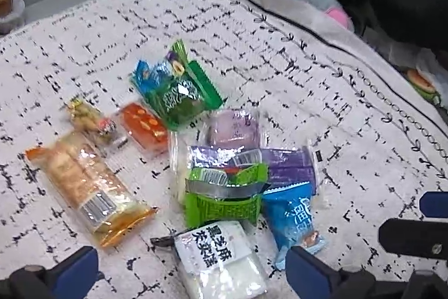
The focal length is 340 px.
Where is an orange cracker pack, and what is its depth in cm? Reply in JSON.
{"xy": [92, 190], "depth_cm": 23.2}
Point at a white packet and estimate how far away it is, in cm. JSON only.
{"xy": [224, 267], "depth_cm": 21.2}
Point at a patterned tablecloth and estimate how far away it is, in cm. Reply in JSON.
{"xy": [287, 51], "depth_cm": 37.0}
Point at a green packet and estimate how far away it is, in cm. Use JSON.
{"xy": [224, 205], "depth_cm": 22.0}
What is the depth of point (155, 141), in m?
0.263
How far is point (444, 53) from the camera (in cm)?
44.4
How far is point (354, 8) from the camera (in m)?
0.431
